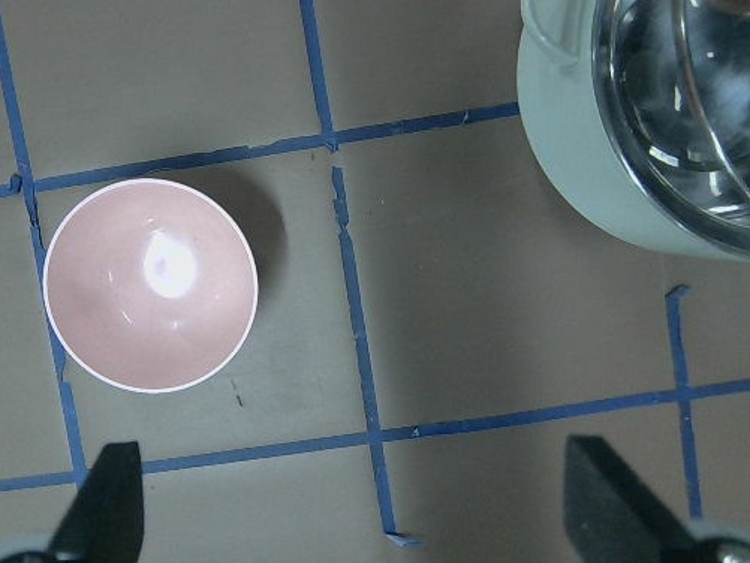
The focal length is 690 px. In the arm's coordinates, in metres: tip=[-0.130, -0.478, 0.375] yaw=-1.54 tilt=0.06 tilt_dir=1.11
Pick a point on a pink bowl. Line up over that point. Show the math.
Pink bowl: pixel (148, 265)
Spot straight below the gripper: (335, 244)
Gap right in the image ≈ -0.145 m
Gap up in the image ≈ -0.016 m
Image right, in the arm's axes = (cos(yaw), sin(yaw)) = (cos(-1.54), sin(-1.54)) = (0.031, -1.000)
Image up, in the arm's axes = (-sin(yaw), cos(yaw)) = (1.000, 0.031)
Move = gap right · image right + gap up · image up = -0.145 · (0.031, -1.000) + (-0.016) · (1.000, 0.031) = (-0.020, 0.145) m
Target = tip + move = (-0.130, -0.478) + (-0.020, 0.145) = (-0.150, -0.333) m
Distance to move = √((-0.020)² + 0.145²) = 0.146 m
Already lined up (within 0.02 m)? 0.146 ≥ 0.02, so no
